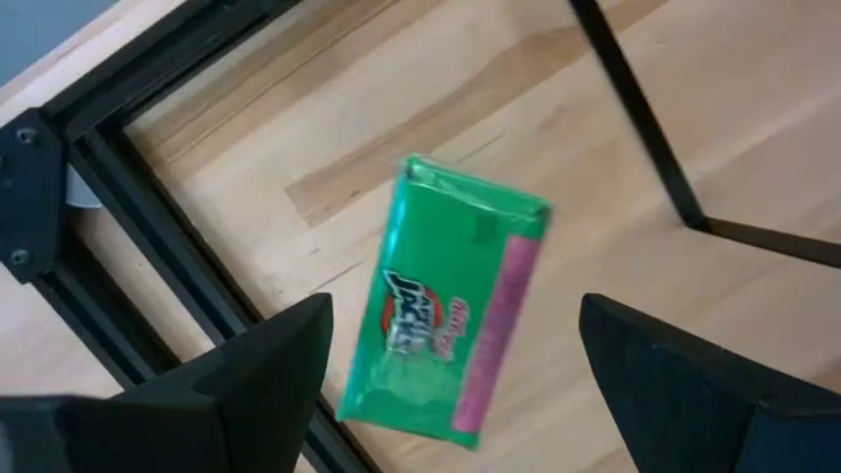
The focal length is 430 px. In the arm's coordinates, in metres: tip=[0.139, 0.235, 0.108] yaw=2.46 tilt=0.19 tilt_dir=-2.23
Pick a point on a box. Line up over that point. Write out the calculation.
Box: pixel (444, 310)
Going straight down, the gripper lands at: (462, 314)
Gap right in the picture ≈ -0.005 m
Gap up in the picture ≈ 0.003 m
Picture right, in the arm's axes = (cos(yaw), sin(yaw)) = (cos(2.46), sin(2.46)) = (-0.777, 0.630)
Picture up, in the arm's axes = (-sin(yaw), cos(yaw)) = (-0.630, -0.777)
Move = gap right × picture right + gap up × picture up = -0.005 × (-0.777, 0.630) + 0.003 × (-0.630, -0.777) = (0.002, -0.005) m
Target = tip + move = (0.139, 0.235) + (0.002, -0.005) = (0.141, 0.230) m
Distance to move = √(0.002² + (-0.005)²) = 0.005 m
Lined up already (within 0.02 m)? 0.005 < 0.02, so yes
